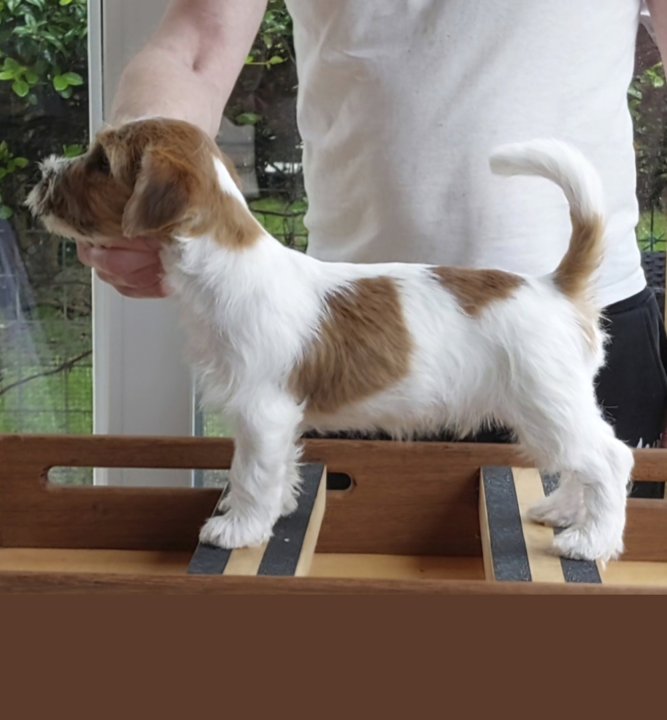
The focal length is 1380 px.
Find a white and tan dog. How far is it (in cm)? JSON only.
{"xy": [361, 330], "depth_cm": 87.5}
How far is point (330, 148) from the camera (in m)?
1.016
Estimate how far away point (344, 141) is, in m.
0.999
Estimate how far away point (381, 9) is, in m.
0.968
